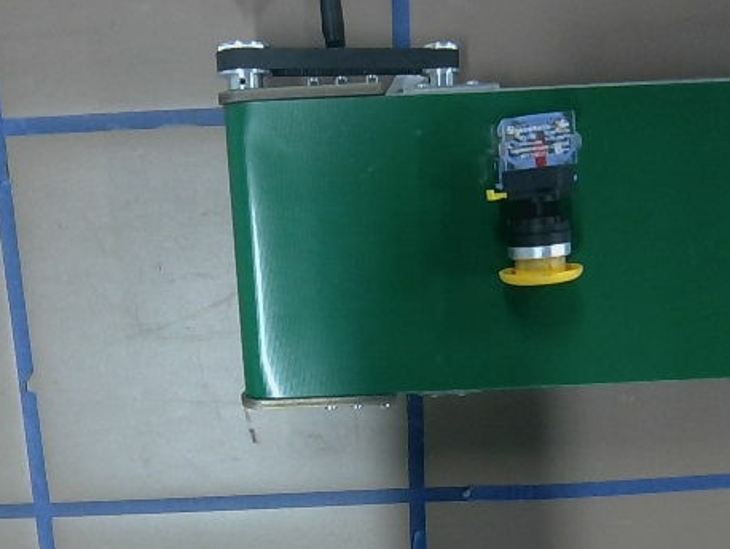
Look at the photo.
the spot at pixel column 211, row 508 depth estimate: 463 millimetres.
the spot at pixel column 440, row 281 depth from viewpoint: 376 millimetres.
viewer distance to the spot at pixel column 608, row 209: 376 millimetres.
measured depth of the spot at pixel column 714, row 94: 371 millimetres.
